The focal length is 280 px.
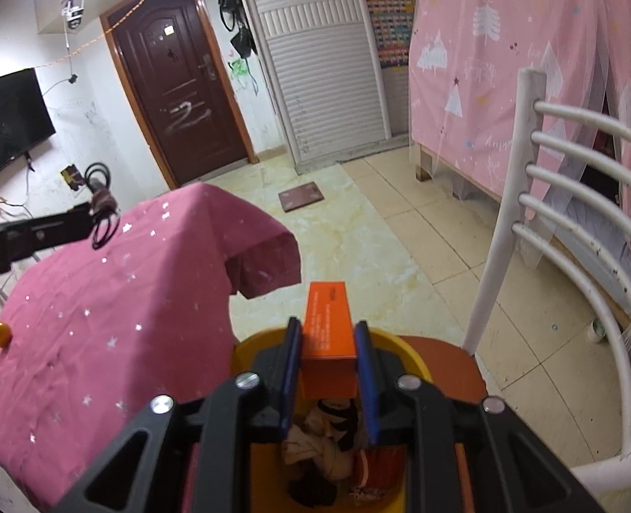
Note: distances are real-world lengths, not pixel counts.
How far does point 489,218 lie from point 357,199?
0.744m

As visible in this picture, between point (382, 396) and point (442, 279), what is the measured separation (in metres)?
1.077

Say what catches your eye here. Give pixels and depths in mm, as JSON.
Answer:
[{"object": "orange box", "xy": [327, 336], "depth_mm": 117}]

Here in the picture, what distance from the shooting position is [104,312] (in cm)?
19.0

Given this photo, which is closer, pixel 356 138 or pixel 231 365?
pixel 231 365

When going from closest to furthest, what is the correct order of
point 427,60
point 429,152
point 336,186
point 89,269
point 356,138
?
point 89,269 < point 427,60 < point 429,152 < point 336,186 < point 356,138

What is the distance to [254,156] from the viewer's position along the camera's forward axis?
7.913ft

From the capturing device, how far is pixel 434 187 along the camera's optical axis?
1508mm

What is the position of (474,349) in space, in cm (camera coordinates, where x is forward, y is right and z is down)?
(41.1, 27.2, 15.9)

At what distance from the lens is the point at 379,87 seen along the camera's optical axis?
1.686 meters

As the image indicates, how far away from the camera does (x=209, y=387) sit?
198 millimetres

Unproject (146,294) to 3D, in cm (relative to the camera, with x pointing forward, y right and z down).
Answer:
(19.5, -13.6, 3.0)

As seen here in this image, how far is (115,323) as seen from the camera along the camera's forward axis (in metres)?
0.178

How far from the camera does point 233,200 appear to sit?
367mm

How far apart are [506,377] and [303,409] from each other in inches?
27.71

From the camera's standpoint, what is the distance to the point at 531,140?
197mm

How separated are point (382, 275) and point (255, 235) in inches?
32.72

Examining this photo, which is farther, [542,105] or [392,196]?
[392,196]
